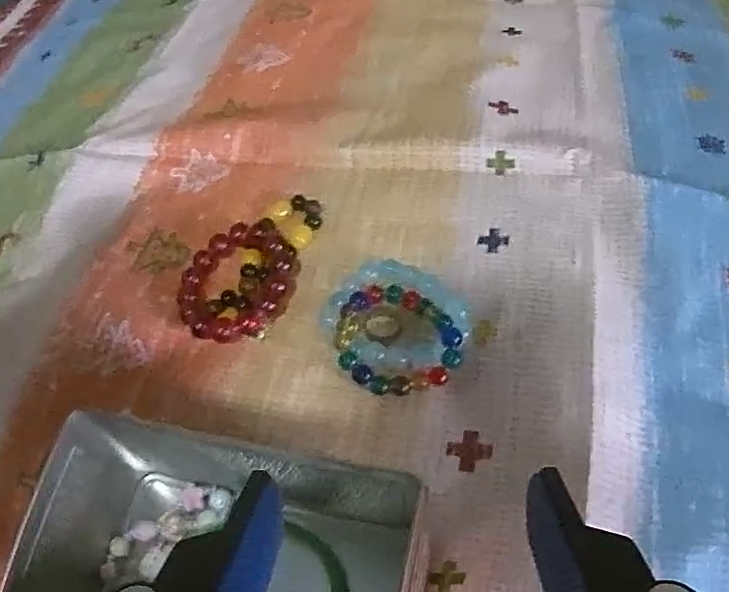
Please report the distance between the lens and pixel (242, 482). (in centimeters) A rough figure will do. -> It's 22 cm away.
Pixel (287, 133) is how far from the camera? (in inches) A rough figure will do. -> Its depth is about 15 in.
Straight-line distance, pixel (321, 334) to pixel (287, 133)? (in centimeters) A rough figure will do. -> Roughly 16 cm.
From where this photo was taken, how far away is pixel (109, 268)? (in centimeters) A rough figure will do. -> I'd estimate 33 cm.
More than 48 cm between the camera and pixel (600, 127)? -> no
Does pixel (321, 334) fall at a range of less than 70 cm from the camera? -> yes
